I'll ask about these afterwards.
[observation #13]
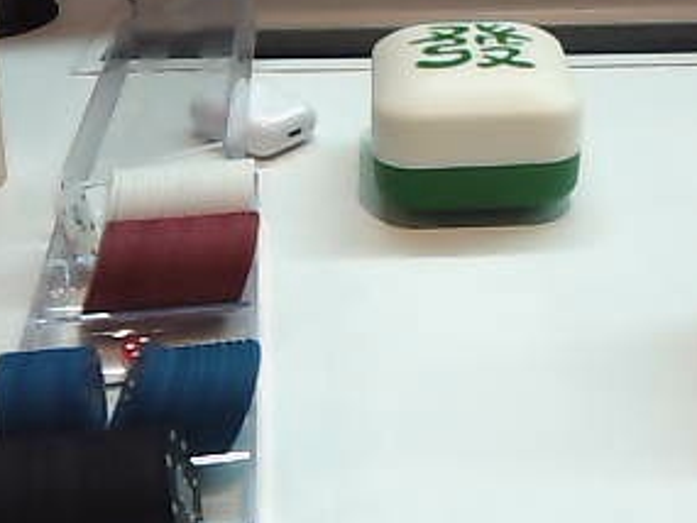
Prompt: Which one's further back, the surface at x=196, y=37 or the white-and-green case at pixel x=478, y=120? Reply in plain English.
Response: Between the surface at x=196, y=37 and the white-and-green case at pixel x=478, y=120, the one lying at greater depth is the surface at x=196, y=37.

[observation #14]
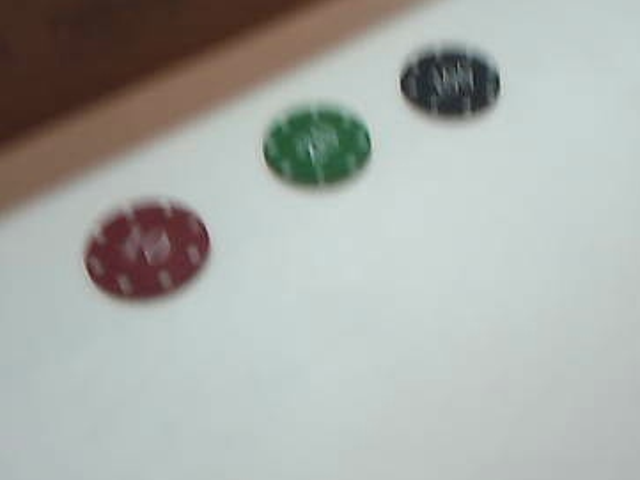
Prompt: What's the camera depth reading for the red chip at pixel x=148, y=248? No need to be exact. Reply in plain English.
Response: The distance between the lens and the red chip at pixel x=148, y=248 is 27 centimetres.

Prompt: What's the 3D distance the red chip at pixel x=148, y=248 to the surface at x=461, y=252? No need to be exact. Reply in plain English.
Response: Going straight from the red chip at pixel x=148, y=248 to the surface at x=461, y=252 covers 10 centimetres.

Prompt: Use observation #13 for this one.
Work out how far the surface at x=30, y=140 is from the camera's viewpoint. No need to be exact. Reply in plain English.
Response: The camera sees the surface at x=30, y=140 at a depth of 55 centimetres.

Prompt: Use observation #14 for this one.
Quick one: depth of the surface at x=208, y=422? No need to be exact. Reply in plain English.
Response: The range from the camera to the surface at x=208, y=422 is 23 centimetres.

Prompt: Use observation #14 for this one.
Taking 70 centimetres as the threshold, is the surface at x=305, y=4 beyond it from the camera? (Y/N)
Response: N

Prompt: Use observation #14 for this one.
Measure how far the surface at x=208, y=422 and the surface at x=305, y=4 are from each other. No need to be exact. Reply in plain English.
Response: The surface at x=305, y=4 lies at a distance from the surface at x=208, y=422 of about 18 centimetres.

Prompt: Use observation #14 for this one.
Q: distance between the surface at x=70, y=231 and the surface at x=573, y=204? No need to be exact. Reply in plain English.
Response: The straight-line distance between the surface at x=70, y=231 and the surface at x=573, y=204 is 17 centimetres.

